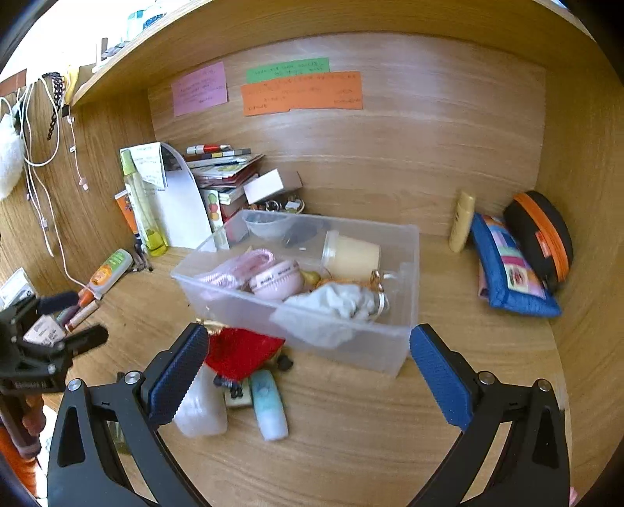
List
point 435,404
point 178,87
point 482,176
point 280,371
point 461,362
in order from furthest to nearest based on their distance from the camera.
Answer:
1. point 178,87
2. point 482,176
3. point 280,371
4. point 435,404
5. point 461,362

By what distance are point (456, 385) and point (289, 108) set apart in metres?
0.410

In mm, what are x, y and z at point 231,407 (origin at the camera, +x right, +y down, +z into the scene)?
(-73, 140, 189)

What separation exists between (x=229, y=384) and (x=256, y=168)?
0.347 m

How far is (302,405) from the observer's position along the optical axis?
7.52 inches

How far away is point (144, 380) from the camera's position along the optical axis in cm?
6.0

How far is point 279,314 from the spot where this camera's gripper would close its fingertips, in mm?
82

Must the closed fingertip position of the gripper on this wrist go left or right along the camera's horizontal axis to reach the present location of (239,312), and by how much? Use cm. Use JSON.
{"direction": "left", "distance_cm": 7.0}

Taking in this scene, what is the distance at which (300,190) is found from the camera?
1.398ft

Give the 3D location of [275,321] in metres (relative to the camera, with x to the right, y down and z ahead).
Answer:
(-0.030, 0.058, 0.217)

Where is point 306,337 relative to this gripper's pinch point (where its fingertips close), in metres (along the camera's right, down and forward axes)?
(-0.002, 0.036, 0.086)

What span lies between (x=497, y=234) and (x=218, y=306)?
14.66 inches

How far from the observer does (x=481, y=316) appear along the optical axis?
242mm

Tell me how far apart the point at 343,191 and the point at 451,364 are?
0.367m

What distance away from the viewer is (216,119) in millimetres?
384

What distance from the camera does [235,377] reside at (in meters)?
0.167

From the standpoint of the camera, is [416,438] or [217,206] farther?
[217,206]

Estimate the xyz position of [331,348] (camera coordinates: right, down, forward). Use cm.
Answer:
(2.2, 8.4, 21.4)

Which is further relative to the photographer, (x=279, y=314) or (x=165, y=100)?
(x=165, y=100)

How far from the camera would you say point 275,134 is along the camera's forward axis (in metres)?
0.377

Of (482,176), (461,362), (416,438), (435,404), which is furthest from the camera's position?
(482,176)

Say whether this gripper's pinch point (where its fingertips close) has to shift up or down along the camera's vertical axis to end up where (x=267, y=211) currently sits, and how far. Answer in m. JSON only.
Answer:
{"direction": "up", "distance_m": 0.106}

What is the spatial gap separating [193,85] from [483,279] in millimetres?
598

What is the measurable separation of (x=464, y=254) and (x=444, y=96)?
0.256 meters

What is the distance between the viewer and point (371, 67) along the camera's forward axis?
0.862ft

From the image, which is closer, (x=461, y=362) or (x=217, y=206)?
(x=461, y=362)

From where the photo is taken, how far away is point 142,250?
1.383ft
